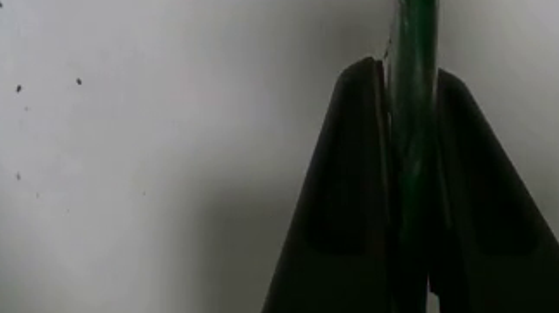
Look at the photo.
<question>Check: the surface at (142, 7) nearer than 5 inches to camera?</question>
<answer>No</answer>
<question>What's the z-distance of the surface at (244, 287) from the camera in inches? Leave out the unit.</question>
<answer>6.7</answer>
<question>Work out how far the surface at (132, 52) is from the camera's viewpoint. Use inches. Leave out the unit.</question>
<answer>6.2</answer>
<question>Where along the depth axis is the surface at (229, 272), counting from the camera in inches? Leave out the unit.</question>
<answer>6.7</answer>
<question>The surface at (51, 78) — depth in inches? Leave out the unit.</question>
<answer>6.2</answer>
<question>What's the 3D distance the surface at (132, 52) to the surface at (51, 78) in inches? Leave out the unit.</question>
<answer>0.8</answer>
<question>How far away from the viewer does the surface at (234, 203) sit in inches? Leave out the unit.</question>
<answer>6.6</answer>
